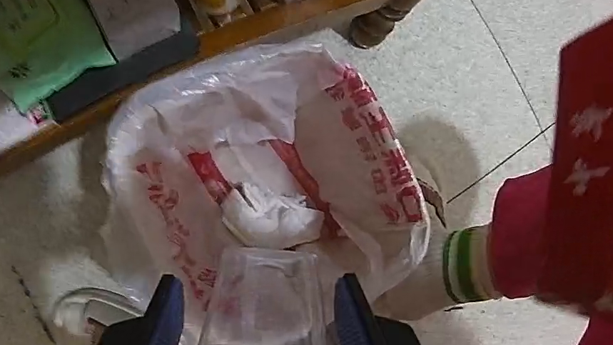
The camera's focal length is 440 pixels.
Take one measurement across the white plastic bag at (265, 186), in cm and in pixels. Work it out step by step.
Real span: about 26.2 cm
Edge pixels: (104, 234), (400, 147)
Span in the image = sqrt((400 - 104)^2 + (234 - 147)^2) = 309 px
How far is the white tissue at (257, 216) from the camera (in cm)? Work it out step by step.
Real span: about 12.4 cm
Edge pixels: (221, 207), (320, 232)
Span in the image = sqrt((320 - 221)^2 + (232 - 207)^2) = 102 px
Depth = focal length * real span / span in the image = 440 * 12.4 / 102 = 53.5 cm
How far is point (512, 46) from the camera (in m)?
0.661
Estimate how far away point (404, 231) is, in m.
0.381
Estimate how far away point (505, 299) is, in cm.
60.6
